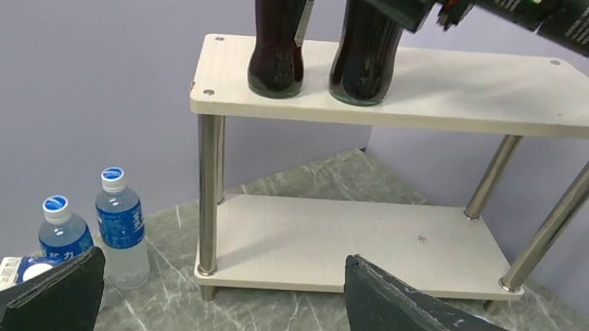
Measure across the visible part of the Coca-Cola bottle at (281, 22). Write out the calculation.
Physical size ≈ 4.9 cm
Edge pixels: (256, 20), (307, 24)
Size in the image = √((307 - 256)² + (24 - 20)²) = 51 px
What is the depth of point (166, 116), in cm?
71.4
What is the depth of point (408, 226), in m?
0.734
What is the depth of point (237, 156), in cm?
85.2
